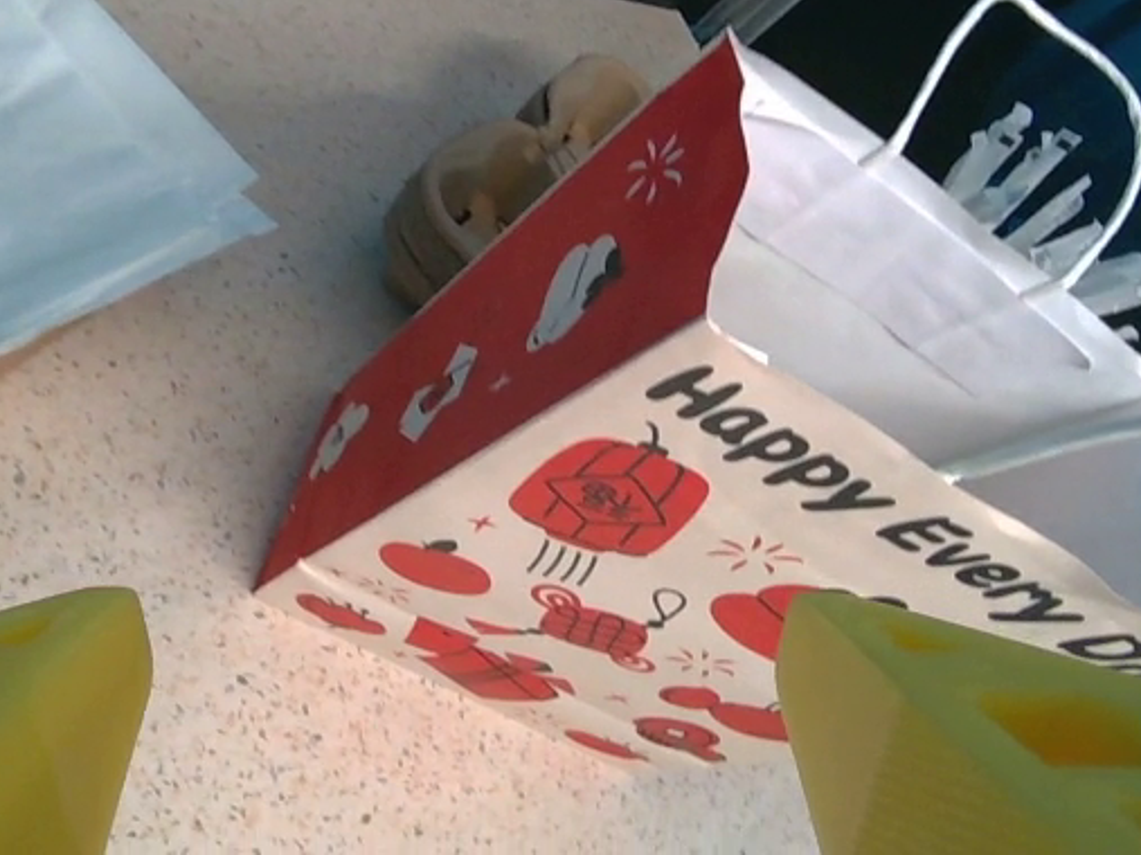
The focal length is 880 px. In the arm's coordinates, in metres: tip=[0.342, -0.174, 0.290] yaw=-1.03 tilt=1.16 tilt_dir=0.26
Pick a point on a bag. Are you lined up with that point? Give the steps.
Bag: at (568, 507)
Going straight down, the gripper lands at: (11, 819)
Offset right in the image ≈ 0.097 m
Offset up in the image ≈ 0.070 m
Image right, in the arm's axes = (cos(yaw), sin(yaw)) = (cos(-1.03), sin(-1.03)) = (0.515, -0.857)
Image up, in the arm's axes = (-sin(yaw), cos(yaw)) = (0.857, 0.515)
Move = offset right × image right + offset up × image up = 0.097 × (0.515, -0.857) + 0.070 × (0.857, 0.515) = (0.110, -0.047) m
Target = tip + move = (0.342, -0.174) + (0.110, -0.047) = (0.452, -0.221) m
Distance to move = √(0.110² + (-0.047)²) = 0.120 m
Lined up (within 0.02 m)? 0.120 ≥ 0.02, so no
